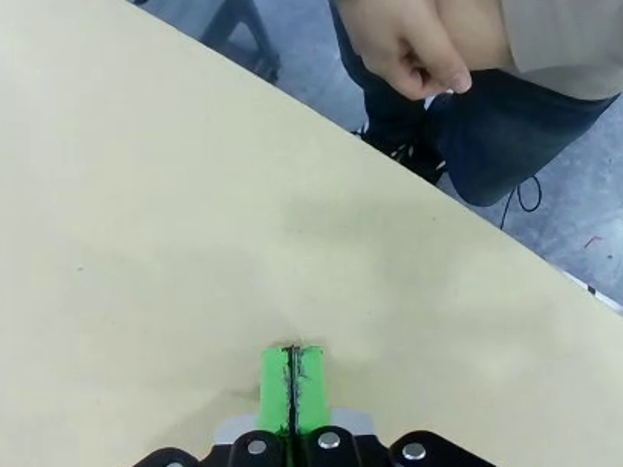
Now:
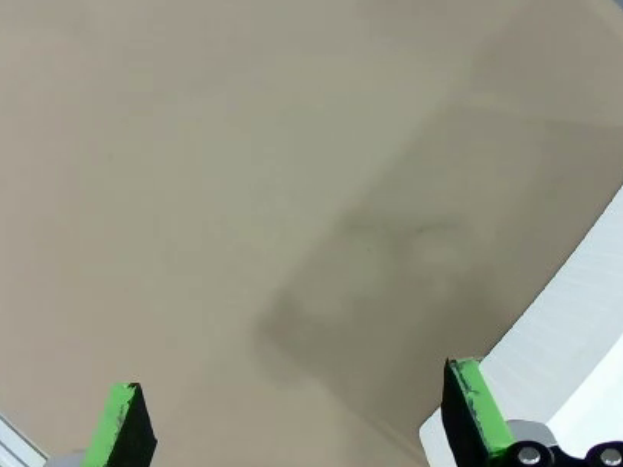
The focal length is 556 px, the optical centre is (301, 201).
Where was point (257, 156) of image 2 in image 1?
out of view
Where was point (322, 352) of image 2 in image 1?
out of view
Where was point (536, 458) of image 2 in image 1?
on the gripper
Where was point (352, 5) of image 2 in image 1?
out of view
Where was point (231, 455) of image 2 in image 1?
out of view
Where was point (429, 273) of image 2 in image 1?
out of view
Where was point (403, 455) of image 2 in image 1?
out of view
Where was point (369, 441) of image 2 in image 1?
out of view
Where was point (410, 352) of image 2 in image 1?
out of view
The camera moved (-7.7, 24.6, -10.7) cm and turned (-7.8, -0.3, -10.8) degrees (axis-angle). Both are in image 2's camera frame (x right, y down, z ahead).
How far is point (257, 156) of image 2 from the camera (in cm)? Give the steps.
Match in image 1: out of view, so can't triangulate
Depth: about 39.7 cm
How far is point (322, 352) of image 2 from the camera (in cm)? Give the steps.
Match in image 1: out of view, so can't triangulate
Depth: about 40.0 cm
